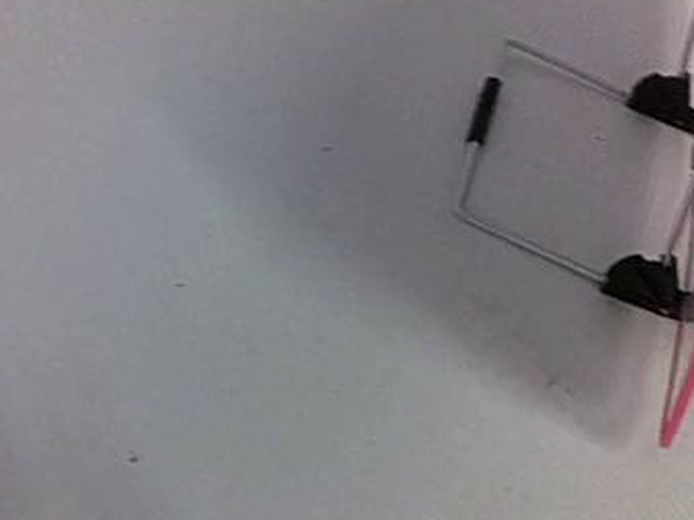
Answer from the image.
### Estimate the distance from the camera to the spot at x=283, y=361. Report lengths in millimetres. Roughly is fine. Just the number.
343

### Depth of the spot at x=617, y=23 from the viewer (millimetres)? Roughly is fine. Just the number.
501

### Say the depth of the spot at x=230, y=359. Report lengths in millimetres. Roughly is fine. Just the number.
340

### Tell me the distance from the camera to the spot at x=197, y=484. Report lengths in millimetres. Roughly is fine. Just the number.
310

